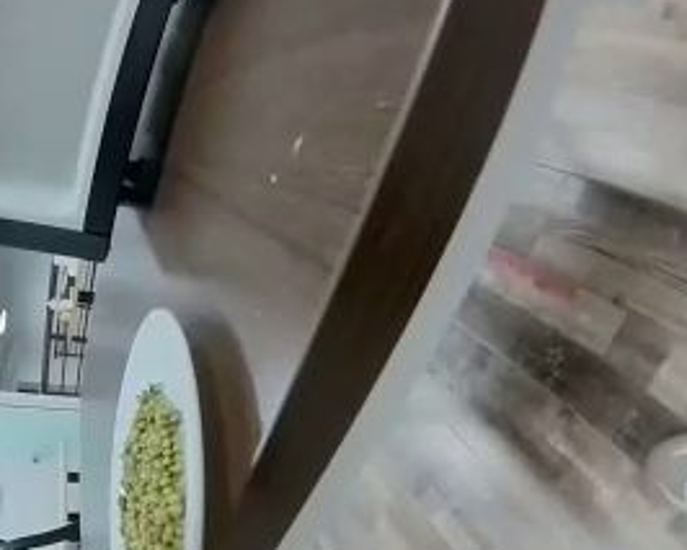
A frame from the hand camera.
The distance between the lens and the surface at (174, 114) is two hundred sixty-six millimetres.
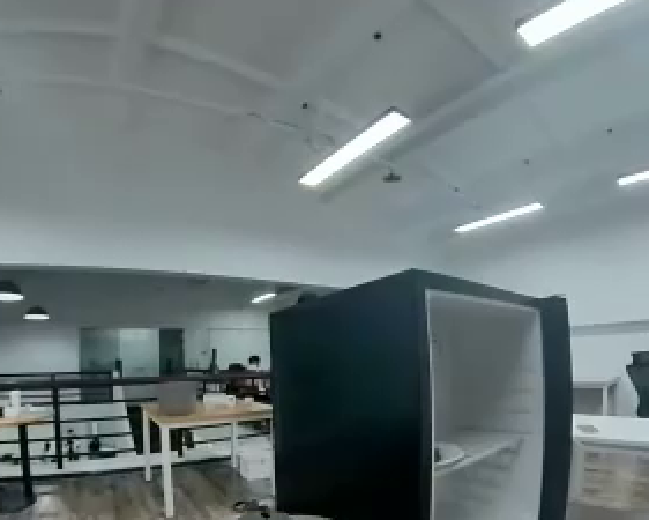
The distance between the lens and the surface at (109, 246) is three thousand one hundred twenty-six millimetres.
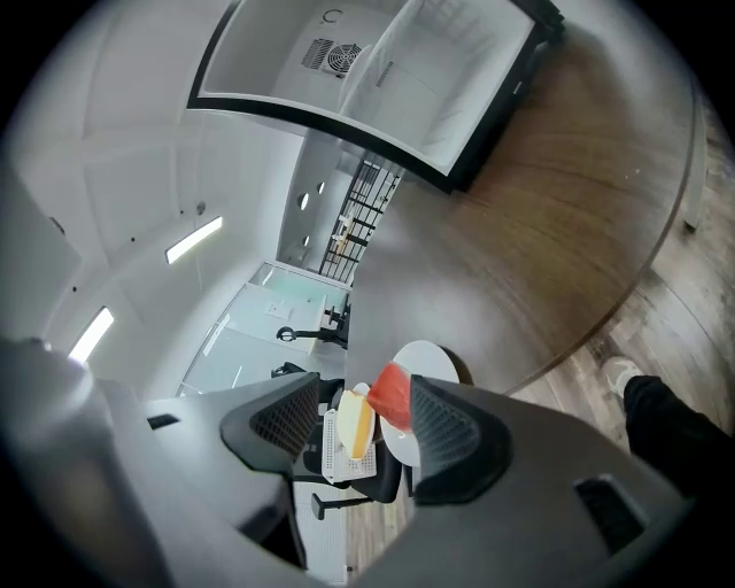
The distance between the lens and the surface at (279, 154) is two thousand five hundred nine millimetres.
